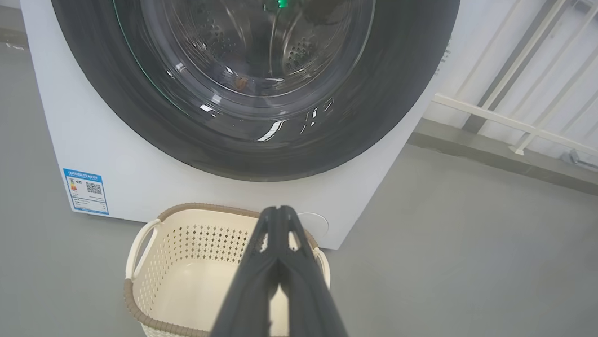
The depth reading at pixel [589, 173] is one hundred forty-five centimetres.
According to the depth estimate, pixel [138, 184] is forty-eight centimetres from the camera.
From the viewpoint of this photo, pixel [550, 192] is one hundred thirty-one centimetres away.
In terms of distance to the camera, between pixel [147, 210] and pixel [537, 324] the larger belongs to pixel [537, 324].
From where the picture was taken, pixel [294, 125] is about forty-one centimetres away.
